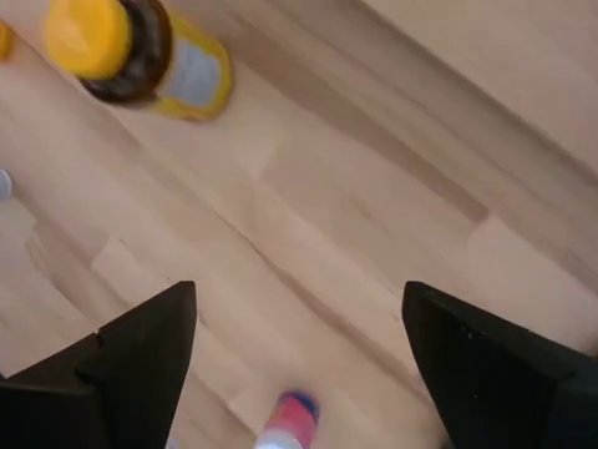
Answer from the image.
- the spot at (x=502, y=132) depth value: 28.9 centimetres.
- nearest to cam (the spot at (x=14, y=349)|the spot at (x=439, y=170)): The spot at (x=439, y=170).
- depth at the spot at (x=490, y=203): 29.7 centimetres.
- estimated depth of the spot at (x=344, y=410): 34.6 centimetres.
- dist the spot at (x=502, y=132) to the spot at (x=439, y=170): 4.7 centimetres.
